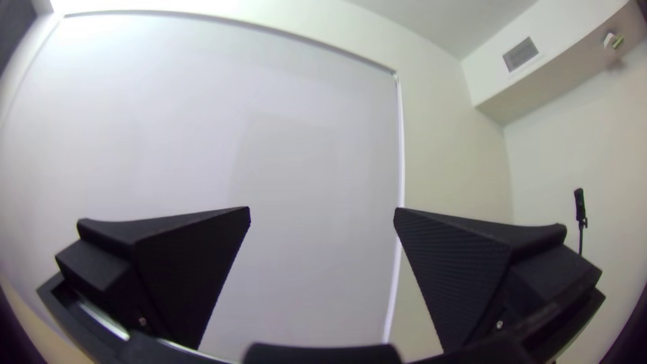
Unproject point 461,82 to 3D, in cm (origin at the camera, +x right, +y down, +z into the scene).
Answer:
(81.4, -42.6, 114.5)

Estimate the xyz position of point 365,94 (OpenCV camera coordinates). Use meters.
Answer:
(0.155, -0.224, 0.836)

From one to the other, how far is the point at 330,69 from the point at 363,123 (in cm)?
23.4

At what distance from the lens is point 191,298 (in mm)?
52

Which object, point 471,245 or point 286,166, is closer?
point 471,245

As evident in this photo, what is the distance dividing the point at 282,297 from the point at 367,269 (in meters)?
0.273

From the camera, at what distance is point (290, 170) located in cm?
65.7

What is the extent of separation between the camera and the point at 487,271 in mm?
45

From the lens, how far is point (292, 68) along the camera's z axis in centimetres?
76.2

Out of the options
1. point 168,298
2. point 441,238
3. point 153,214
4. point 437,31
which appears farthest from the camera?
point 437,31

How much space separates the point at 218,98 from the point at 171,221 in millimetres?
673

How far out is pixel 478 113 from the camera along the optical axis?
1.119 metres

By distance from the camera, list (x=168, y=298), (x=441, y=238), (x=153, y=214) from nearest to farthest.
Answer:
1. (x=168, y=298)
2. (x=441, y=238)
3. (x=153, y=214)

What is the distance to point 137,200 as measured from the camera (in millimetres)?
468

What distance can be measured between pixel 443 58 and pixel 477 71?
23.1 centimetres

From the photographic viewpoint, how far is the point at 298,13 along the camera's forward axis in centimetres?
86.6

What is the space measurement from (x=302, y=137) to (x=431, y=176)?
1.710ft

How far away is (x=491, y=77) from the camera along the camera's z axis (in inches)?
39.18

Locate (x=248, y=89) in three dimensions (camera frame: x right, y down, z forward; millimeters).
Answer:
(-238, -206, 683)

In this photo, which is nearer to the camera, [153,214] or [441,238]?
[441,238]

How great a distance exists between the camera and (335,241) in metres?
0.640

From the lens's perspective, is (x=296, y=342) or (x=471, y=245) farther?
(x=296, y=342)

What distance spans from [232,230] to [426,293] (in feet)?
0.267
